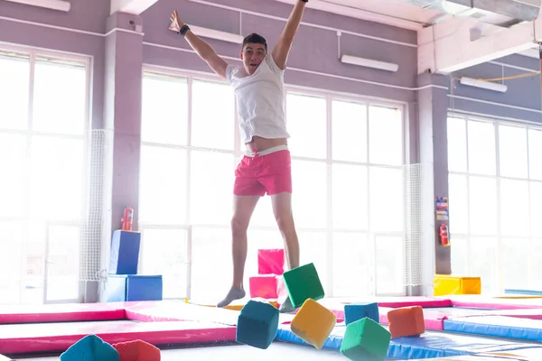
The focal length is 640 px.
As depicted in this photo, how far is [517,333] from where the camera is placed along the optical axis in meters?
4.39

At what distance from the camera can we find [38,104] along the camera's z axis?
891 cm

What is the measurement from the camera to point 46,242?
28.3 feet

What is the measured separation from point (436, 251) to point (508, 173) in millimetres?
3207

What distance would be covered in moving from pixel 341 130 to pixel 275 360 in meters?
8.40

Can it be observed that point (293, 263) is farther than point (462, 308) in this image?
No

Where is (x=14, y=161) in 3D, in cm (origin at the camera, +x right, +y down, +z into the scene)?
(-350, -25, 866)

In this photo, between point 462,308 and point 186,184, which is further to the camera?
point 186,184

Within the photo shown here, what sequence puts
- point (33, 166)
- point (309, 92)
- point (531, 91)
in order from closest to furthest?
point (33, 166)
point (309, 92)
point (531, 91)

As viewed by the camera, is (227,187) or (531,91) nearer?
(227,187)

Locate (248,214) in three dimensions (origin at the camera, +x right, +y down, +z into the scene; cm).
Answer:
(-11, 17, 326)

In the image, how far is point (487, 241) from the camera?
13000mm

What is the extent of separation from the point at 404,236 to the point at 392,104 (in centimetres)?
252

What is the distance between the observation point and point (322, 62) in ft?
36.7

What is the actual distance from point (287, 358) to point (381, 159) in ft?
28.8

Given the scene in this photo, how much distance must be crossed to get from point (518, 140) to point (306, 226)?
5750 millimetres

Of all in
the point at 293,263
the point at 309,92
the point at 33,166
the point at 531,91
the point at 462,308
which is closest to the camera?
the point at 293,263

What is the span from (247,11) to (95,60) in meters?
2.69

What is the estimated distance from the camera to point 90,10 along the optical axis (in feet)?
29.7

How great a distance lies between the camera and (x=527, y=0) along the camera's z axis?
269 inches

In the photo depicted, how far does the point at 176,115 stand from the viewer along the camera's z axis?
989cm

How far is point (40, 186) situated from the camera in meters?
8.77

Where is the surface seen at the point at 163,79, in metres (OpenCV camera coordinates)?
(-1.67, -1.56, 9.84)
